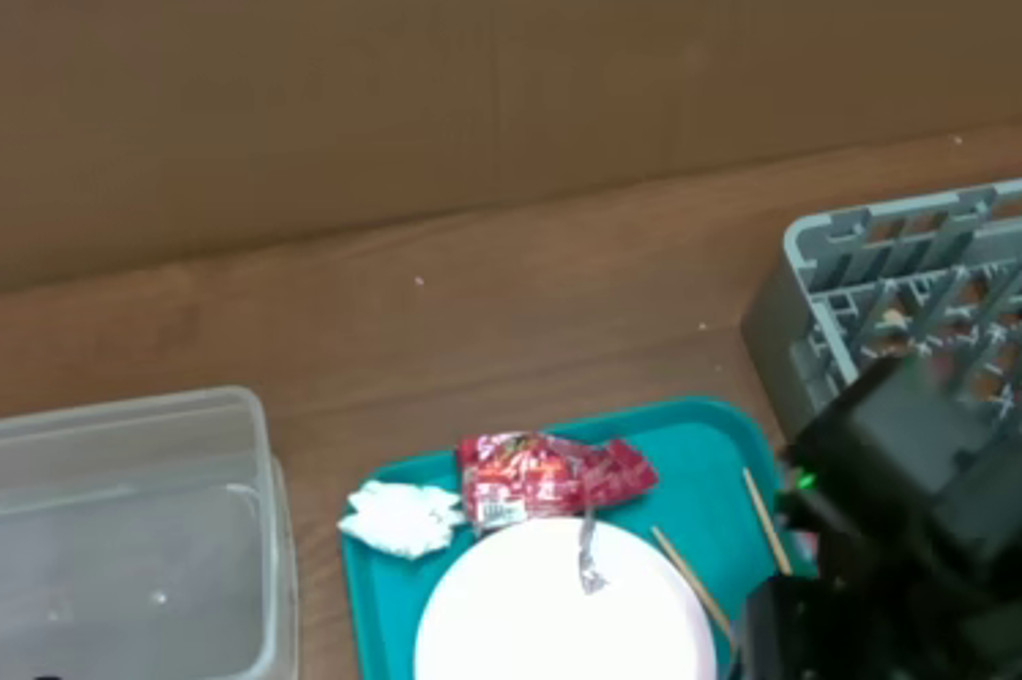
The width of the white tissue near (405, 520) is five centimetres.
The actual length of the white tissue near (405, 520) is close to seven centimetres.
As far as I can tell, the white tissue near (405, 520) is fifty-eight centimetres from the camera.
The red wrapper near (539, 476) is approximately five centimetres in width.
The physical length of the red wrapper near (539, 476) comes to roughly twelve centimetres.
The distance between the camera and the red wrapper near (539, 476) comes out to sixty-one centimetres.
